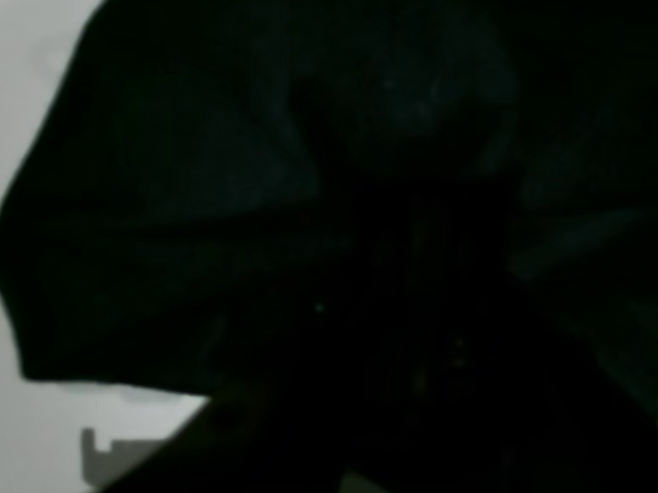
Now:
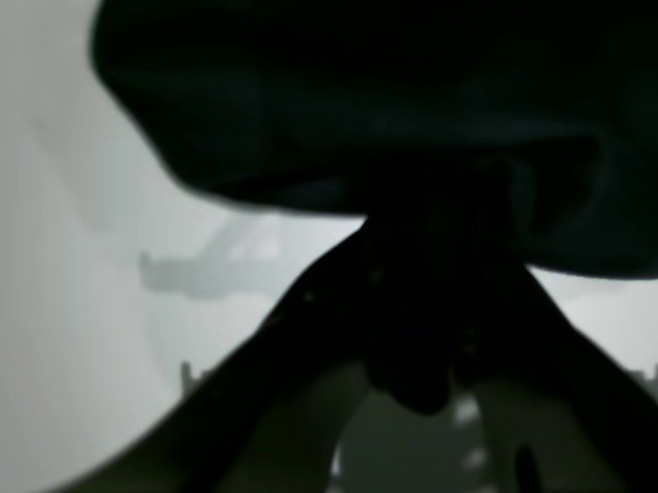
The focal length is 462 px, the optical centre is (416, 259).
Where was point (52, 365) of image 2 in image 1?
out of view
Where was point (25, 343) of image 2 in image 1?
out of view
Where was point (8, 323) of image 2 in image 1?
out of view
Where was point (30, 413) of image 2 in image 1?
out of view
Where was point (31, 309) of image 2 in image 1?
out of view
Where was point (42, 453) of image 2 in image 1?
out of view
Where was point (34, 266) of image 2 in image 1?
out of view
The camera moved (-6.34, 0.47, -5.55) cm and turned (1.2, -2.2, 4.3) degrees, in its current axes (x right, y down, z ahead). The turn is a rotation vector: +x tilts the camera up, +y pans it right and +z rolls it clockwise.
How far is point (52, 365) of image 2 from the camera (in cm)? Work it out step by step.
Match in image 1: out of view, so can't triangulate
Estimated depth: about 17.3 cm
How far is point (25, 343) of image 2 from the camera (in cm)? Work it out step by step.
Match in image 1: out of view, so can't triangulate
Estimated depth: about 17.3 cm
